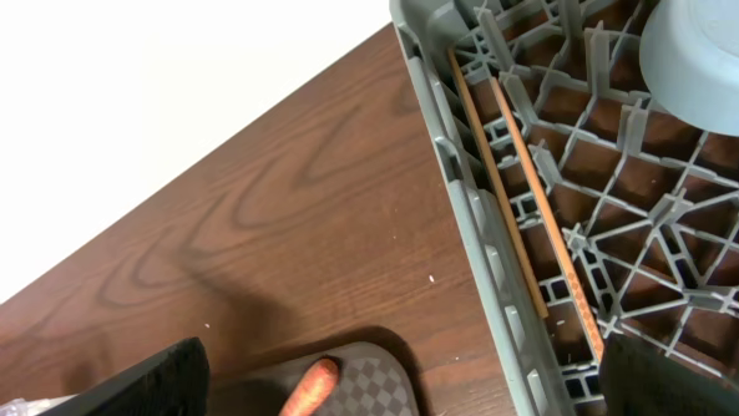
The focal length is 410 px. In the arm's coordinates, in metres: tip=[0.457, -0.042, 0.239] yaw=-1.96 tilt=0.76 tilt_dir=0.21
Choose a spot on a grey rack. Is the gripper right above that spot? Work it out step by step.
Grey rack: at (713, 213)
Where the gripper would land: (537, 322)
Gap right in the picture ≈ 0.109 m
Gap up in the picture ≈ 0.071 m
Picture right, in the arm's axes = (cos(yaw), sin(yaw)) = (cos(-1.96), sin(-1.96)) = (-0.379, -0.925)
Picture up, in the arm's axes = (-sin(yaw), cos(yaw)) = (0.925, -0.379)
Move = gap right * picture right + gap up * picture up = 0.109 * (-0.379, -0.925) + 0.071 * (0.925, -0.379) = (0.024, -0.128) m
New position = tip + move = (0.457, -0.042) + (0.024, -0.128) = (0.481, -0.170) m
Length of the move = sqrt(0.024^2 + (-0.128)^2) = 0.130 m
Lined up (within 0.02 m)? 0.130 >= 0.02, so no
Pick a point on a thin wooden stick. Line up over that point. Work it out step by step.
Thin wooden stick: at (477, 130)
Where the gripper would land: (537, 322)
Gap right in the picture ≈ -0.042 m
Gap up in the picture ≈ 0.152 m
Picture right, in the arm's axes = (cos(yaw), sin(yaw)) = (cos(-1.96), sin(-1.96)) = (-0.379, -0.925)
Picture up, in the arm's axes = (-sin(yaw), cos(yaw)) = (0.925, -0.379)
Move = gap right * picture right + gap up * picture up = -0.042 * (-0.379, -0.925) + 0.152 * (0.925, -0.379) = (0.157, -0.019) m
New position = tip + move = (0.457, -0.042) + (0.157, -0.019) = (0.614, -0.061) m
Length of the move = sqrt(0.157^2 + (-0.019)^2) = 0.158 m
Already lined up (within 0.02 m)? 0.158 >= 0.02, so no
